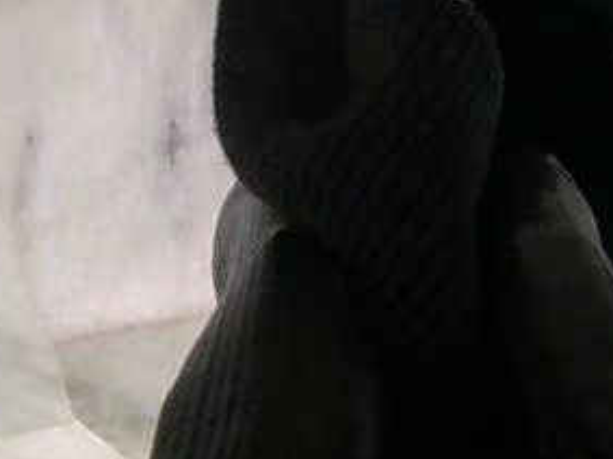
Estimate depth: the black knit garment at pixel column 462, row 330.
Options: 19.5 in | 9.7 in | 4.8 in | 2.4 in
2.4 in

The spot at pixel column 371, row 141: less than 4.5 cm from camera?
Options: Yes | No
No

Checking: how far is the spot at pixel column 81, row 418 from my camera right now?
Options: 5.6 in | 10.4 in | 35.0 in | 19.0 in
35.0 in

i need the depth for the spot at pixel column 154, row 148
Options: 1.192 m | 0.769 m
0.769 m

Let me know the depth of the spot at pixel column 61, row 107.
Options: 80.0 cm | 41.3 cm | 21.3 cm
80.0 cm

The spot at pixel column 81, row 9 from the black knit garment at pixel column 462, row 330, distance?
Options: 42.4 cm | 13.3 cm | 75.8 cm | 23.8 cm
75.8 cm

